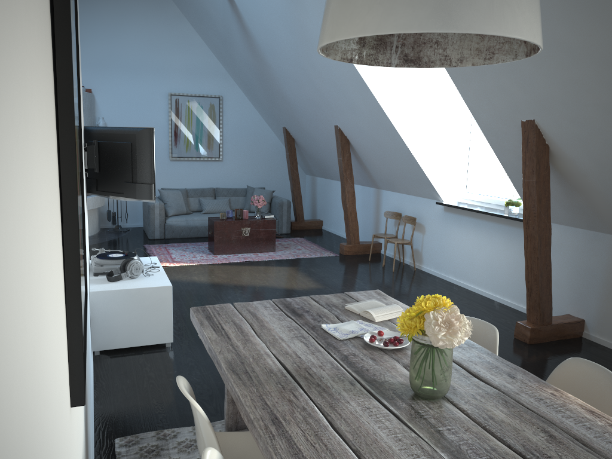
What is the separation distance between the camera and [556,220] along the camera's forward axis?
16.1 ft

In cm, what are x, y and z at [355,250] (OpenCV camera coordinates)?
(73, 31, 782)

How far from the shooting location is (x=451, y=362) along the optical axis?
1.83 m

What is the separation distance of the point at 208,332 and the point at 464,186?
4780 millimetres

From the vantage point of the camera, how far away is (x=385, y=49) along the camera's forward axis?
201 centimetres

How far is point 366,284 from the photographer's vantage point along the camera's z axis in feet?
20.4

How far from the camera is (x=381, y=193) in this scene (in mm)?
7942

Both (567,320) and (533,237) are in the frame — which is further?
(567,320)

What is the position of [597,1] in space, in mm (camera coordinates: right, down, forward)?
(1647, -1289, 2996)

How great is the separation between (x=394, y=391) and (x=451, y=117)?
5.05m

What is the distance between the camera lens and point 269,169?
10.4m

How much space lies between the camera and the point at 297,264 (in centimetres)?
713

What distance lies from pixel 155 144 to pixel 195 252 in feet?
9.33

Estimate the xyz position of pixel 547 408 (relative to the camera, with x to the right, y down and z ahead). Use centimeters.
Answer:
(83, 61, 181)

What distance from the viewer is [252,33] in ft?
24.4

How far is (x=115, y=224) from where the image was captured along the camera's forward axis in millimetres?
9499

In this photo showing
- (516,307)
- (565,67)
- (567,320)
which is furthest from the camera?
(516,307)

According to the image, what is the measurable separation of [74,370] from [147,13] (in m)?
9.28

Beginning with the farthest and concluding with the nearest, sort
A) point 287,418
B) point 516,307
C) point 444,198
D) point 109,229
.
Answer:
1. point 109,229
2. point 444,198
3. point 516,307
4. point 287,418

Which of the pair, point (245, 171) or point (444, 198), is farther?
point (245, 171)

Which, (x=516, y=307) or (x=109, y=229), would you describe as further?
(x=109, y=229)

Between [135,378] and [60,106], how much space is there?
121 inches

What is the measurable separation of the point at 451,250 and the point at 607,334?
2.18 meters
